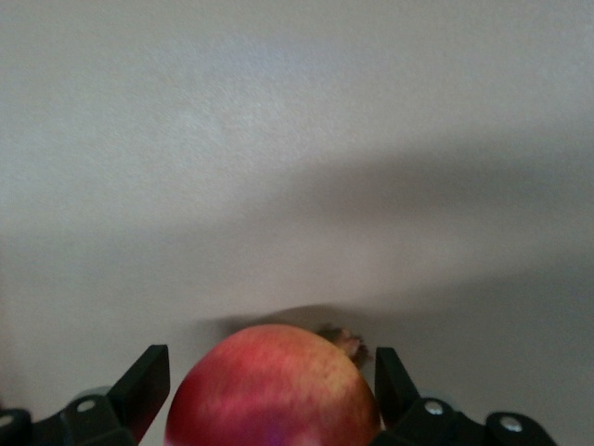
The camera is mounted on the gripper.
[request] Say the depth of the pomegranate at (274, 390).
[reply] 12.3 centimetres
